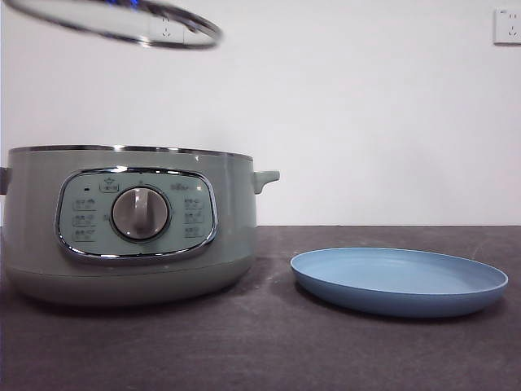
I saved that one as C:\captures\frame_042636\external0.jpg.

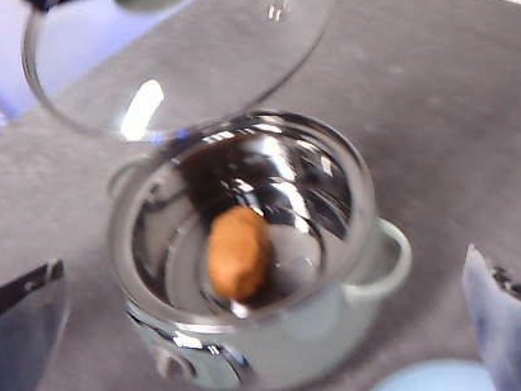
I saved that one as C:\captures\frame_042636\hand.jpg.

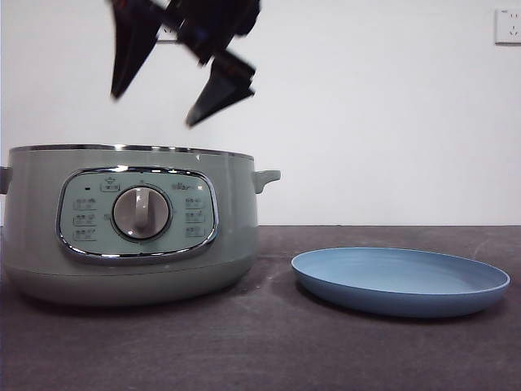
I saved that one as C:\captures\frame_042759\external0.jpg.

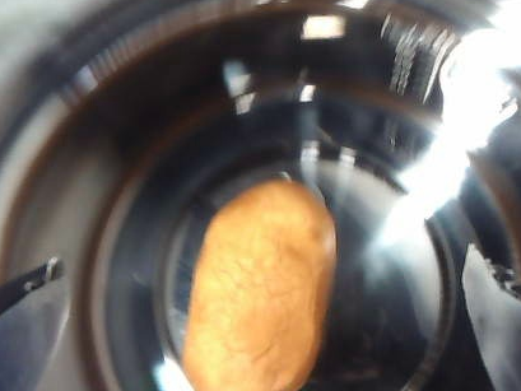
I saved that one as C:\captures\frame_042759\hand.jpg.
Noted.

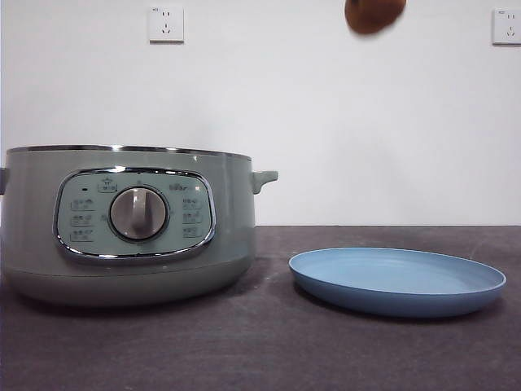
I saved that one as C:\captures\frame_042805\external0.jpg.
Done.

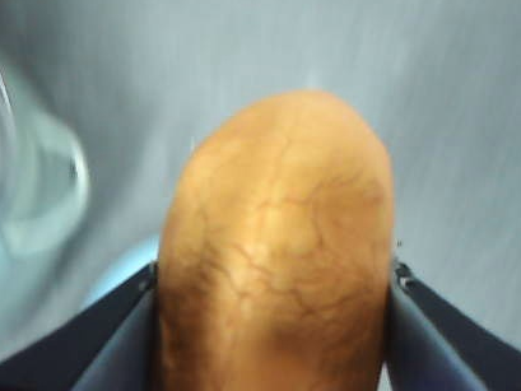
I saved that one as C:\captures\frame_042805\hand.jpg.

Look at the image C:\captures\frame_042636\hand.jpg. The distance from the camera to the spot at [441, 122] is 69cm.
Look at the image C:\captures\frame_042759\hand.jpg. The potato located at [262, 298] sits 20cm from the camera.
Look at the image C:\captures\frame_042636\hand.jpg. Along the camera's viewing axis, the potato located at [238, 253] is 51cm out.
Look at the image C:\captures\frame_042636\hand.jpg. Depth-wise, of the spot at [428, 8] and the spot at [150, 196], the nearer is the spot at [150, 196].
